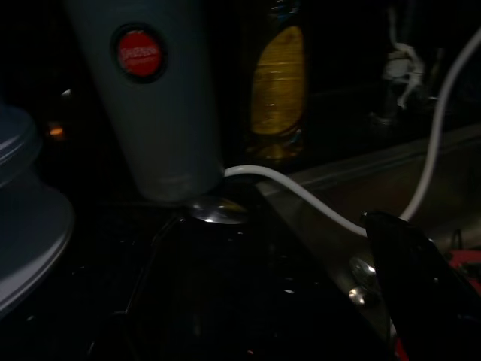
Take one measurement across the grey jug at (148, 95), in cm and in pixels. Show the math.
Actual span ≈ 10.5 cm
Opposite edges: (103, 103), (213, 84)
Span in pixels = √((213 - 103)² + (103 - 84)²) = 112 px
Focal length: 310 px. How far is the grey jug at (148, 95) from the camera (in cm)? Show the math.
Distance from the camera = focal length × actual span / span in pixels = 310 × 10.5 / 112 = 29.1 cm
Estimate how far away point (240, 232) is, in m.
0.295
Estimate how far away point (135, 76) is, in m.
0.256
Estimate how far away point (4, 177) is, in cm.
21.1
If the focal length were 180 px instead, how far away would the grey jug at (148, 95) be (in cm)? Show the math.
Distance from the camera = focal length × actual span / span in pixels = 180 × 10.5 / 112 = 16.9 cm
